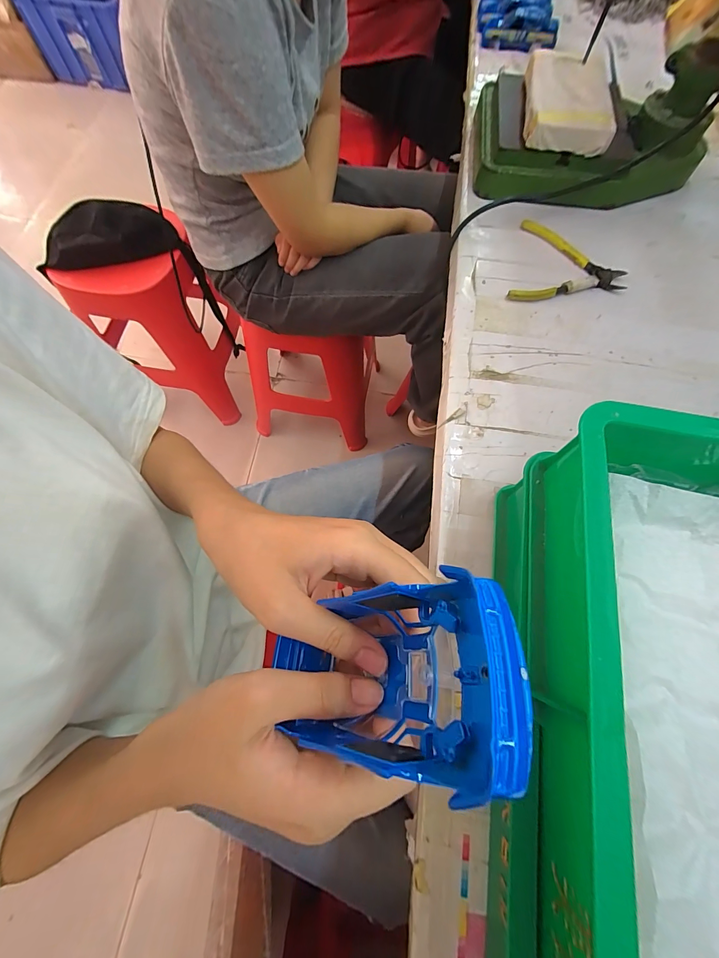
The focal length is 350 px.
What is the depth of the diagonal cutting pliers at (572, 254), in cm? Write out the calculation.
Edge pixels: (509, 290), (624, 289)
Actual size across the line of sight ≈ 14.8 cm
Apparent size = √((624 − 509)² + (290 − 289)²) = 115 px
Depth = focal length × actual size / apparent size = 350 × 14.8 / 115 = 45.0 cm
